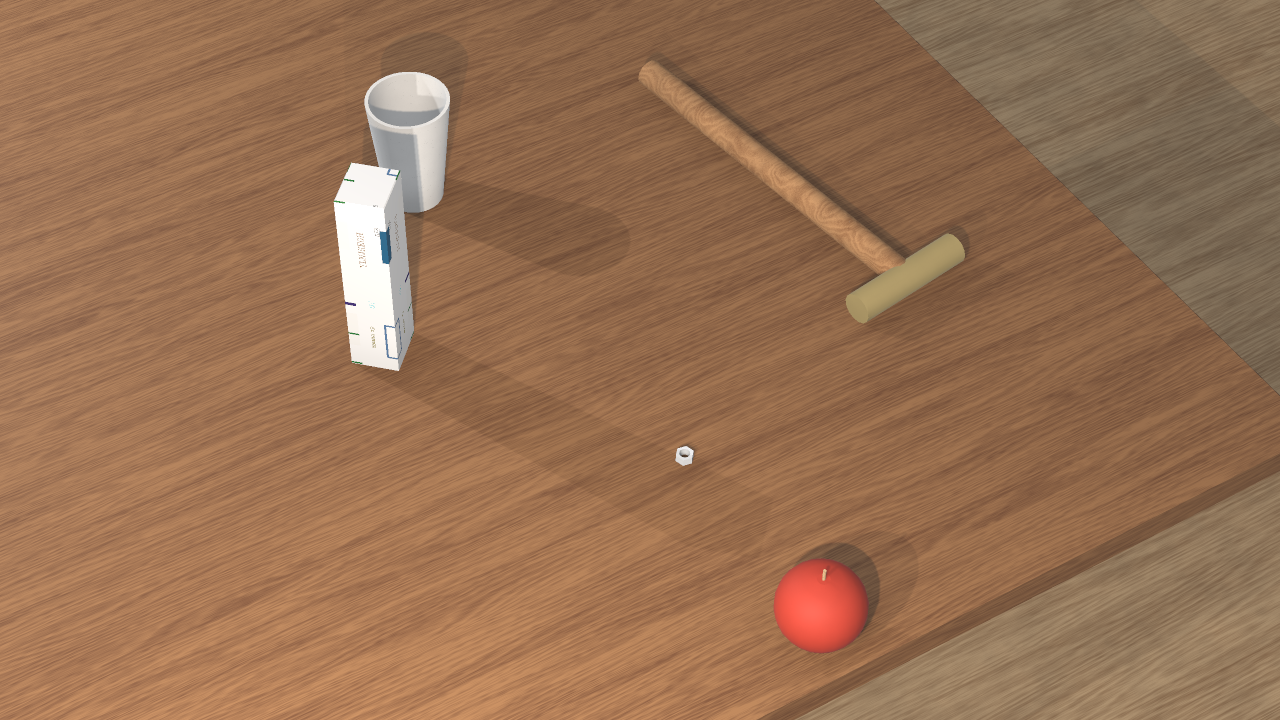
Operator: Could you estimate how far the hammer near <812, 203> is from the camera (metres)? Just the number.
Robot: 2.09
Operator: Depth of the spot at <776, 166> from the viewer (metres)? Just the number.
Robot: 2.12
Operator: Is the nut near <684, 452> in front of the spot at <1089, 94>, as seen from the camera?
Robot: Yep
